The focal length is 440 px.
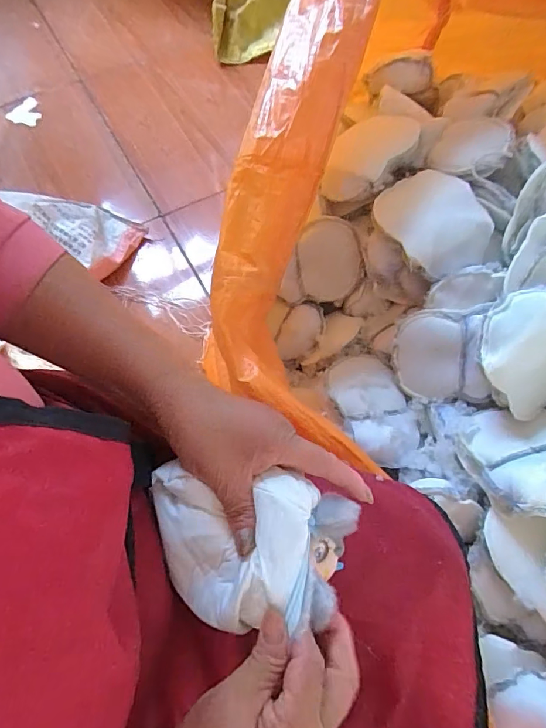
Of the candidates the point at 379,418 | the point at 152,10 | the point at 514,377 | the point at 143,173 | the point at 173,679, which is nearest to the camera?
the point at 173,679

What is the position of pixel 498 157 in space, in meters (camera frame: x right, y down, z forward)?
(0.341, -0.311, 0.670)

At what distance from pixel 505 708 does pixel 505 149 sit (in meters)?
0.735

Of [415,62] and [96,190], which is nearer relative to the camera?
[415,62]

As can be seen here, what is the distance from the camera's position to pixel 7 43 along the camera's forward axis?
52.95 inches

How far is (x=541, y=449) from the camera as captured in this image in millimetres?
540

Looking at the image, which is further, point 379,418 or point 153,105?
point 153,105

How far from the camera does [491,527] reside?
1.812 feet

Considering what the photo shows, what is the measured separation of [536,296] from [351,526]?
1.341 ft

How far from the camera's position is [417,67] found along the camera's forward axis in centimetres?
82.8

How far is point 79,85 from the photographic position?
121.6 centimetres

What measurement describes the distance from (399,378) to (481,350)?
0.167 m

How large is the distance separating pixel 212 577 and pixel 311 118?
548mm

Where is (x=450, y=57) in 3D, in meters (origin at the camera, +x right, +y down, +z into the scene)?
(0.348, -0.600, 0.867)

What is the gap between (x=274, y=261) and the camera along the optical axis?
1.987 feet

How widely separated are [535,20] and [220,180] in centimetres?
68.6

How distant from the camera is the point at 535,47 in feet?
2.563

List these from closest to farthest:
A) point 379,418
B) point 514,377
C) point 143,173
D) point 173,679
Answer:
point 173,679, point 514,377, point 379,418, point 143,173

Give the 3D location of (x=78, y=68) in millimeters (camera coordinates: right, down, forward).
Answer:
(-563, -855, 1282)

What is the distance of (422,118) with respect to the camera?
74.9cm

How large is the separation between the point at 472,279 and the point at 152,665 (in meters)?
0.587

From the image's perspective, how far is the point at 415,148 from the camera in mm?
723

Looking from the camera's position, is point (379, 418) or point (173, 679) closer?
point (173, 679)
